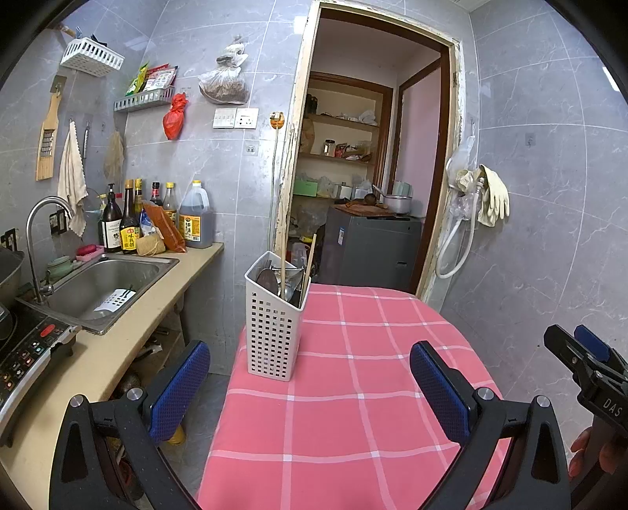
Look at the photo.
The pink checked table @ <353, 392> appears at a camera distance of 337mm.
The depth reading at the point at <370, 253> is 1395mm.
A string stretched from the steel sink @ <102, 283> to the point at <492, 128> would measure 1691mm.
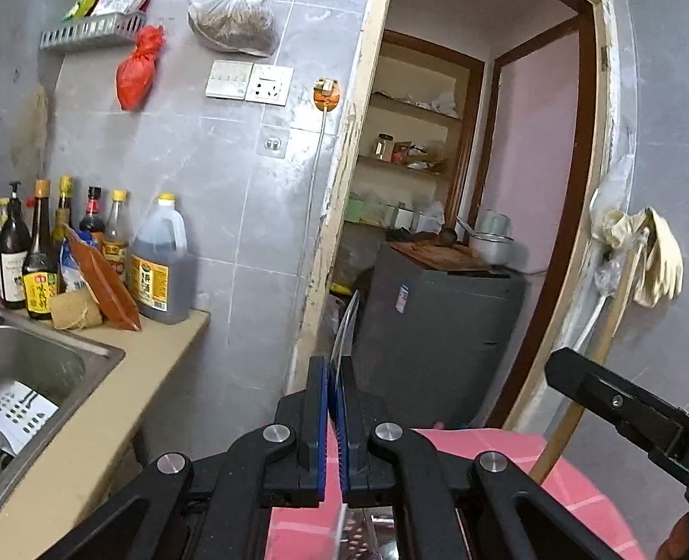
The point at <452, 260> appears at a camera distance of 1234mm.
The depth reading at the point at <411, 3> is 1536mm.
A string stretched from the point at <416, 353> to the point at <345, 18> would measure 1084mm.
